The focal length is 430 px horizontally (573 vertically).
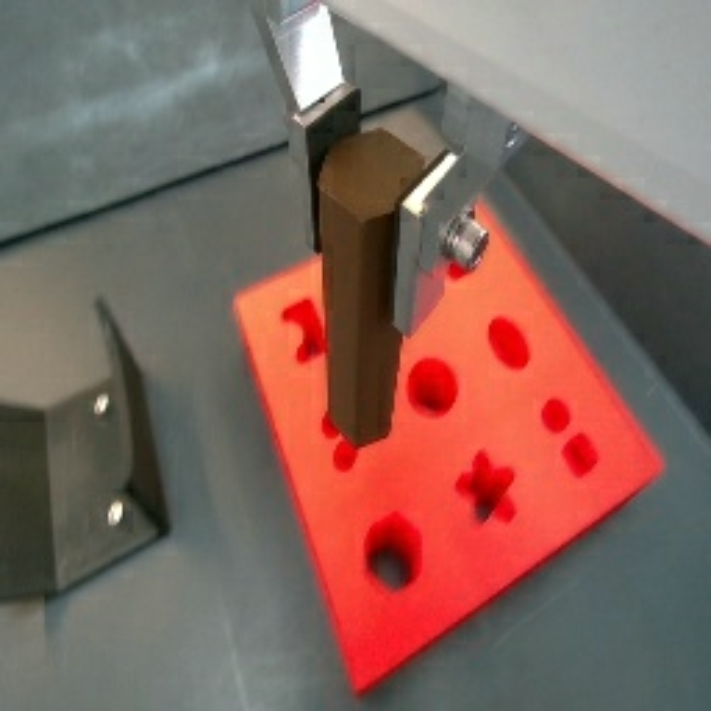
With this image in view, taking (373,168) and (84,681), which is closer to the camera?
(373,168)

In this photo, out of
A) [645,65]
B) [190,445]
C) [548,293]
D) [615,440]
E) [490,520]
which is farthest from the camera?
[548,293]

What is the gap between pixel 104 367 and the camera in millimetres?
378

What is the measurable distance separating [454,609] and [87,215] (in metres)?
0.457

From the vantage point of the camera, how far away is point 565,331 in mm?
333

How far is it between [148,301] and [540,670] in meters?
0.391

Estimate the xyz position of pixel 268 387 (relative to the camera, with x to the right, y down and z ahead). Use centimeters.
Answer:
(-5.7, 1.7, 31.2)

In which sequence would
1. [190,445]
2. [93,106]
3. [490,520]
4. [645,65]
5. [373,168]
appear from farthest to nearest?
[93,106] → [190,445] → [490,520] → [373,168] → [645,65]

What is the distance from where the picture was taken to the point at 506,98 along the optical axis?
0.236 ft

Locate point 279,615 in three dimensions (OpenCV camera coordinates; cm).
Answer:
(-4.6, 13.3, 29.3)

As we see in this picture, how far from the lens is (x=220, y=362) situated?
14.96 inches

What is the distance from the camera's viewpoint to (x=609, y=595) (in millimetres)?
299

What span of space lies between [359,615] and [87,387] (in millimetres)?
276

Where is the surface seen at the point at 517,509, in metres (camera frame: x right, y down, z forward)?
(0.108, 0.074, 0.274)

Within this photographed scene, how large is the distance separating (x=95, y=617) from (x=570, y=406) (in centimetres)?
34.7

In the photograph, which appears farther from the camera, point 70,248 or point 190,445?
point 70,248

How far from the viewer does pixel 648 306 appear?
0.368 metres

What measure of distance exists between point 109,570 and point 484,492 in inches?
10.53

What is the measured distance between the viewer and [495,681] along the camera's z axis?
27.7 cm

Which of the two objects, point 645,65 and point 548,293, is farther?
point 548,293

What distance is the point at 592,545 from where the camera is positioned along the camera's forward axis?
0.313m

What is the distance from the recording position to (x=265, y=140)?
0.498 meters

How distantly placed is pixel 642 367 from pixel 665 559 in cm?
12.6
